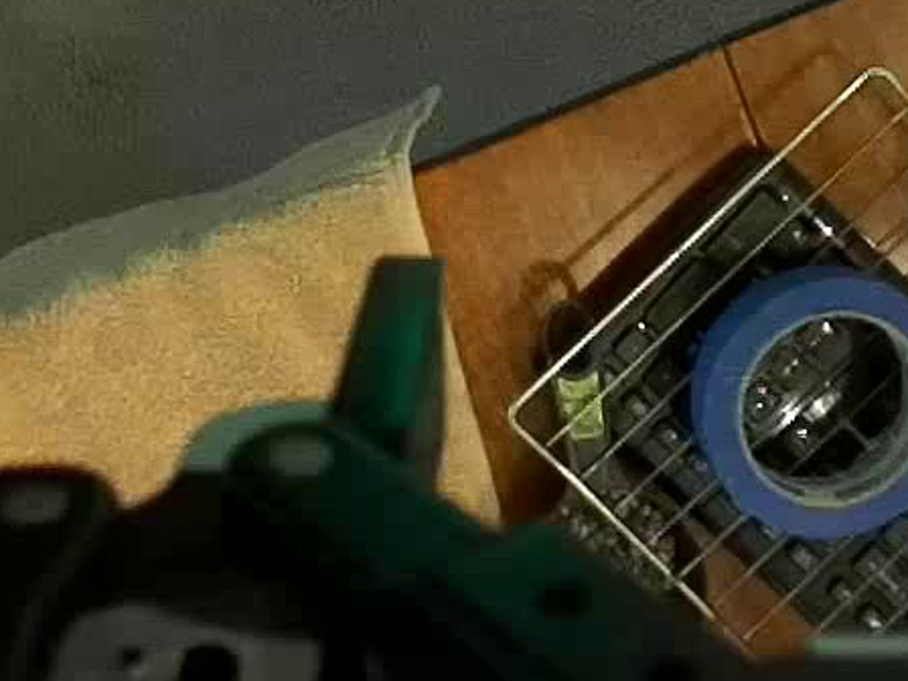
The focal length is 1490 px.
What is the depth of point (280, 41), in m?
1.400
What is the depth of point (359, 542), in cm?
10.4
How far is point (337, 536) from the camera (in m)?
0.106
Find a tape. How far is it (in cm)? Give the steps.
Pixel: (846, 503)
Edges: (778, 529), (870, 276)
Span in pixels = √((870 - 778)² + (529 - 276)²) = 269 px
Actual span ≈ 10.8 cm
Depth = focal length · actual span / span in pixels = 1490 · 10.8 / 269 = 59.8 cm
